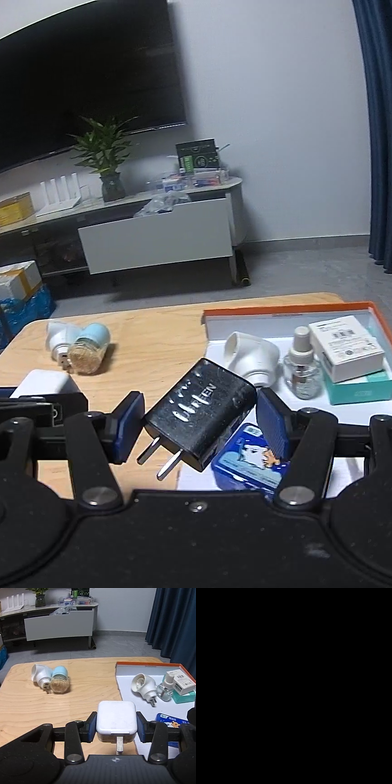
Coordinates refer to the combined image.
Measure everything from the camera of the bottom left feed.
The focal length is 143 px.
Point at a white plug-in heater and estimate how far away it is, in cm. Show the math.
Position in the image: (143, 687)
Edge pixels: (133, 678), (157, 695)
Apparent size = sqrt((157 - 133)**2 + (695 - 678)**2) = 29 px
Real size ~ 7.4 cm
Distance from the camera = focal length * real size / apparent size = 143 * 7.4 / 29 = 36.5 cm
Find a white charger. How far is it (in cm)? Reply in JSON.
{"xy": [116, 717], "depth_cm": 13.1}
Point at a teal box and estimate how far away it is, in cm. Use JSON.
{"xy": [184, 698], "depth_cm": 34.4}
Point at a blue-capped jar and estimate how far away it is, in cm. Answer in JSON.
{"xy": [59, 680], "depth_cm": 31.7}
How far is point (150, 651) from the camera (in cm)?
148.4
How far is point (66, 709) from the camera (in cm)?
30.1
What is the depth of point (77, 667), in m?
0.431
